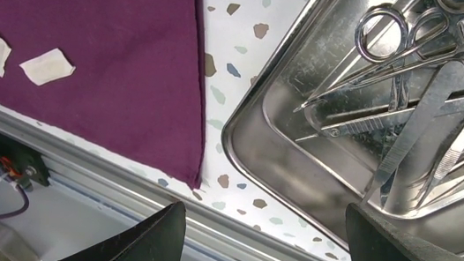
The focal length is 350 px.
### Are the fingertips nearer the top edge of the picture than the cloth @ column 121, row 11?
No.

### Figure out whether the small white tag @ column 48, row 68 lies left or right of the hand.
Left.

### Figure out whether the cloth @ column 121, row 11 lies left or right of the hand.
Left.

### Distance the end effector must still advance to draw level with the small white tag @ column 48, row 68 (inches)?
7.2 inches.

